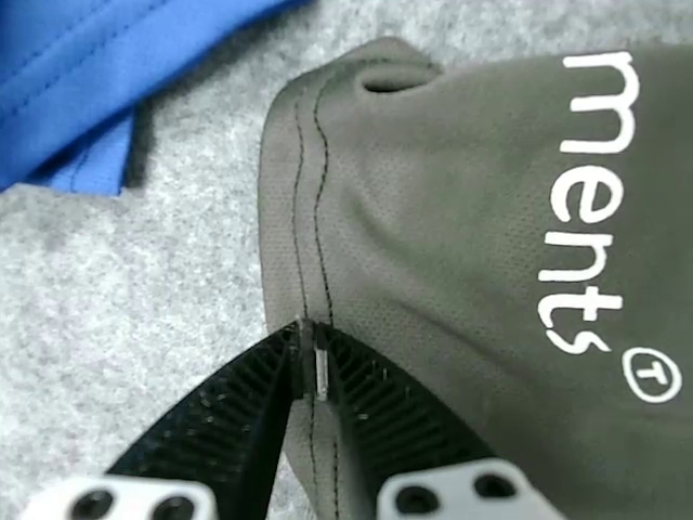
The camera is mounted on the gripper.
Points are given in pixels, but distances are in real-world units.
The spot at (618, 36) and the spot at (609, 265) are 6.3 cm apart.
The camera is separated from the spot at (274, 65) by 14.0 cm.
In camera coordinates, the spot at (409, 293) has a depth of 13.4 cm.
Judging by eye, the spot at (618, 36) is 13.5 cm from the camera.
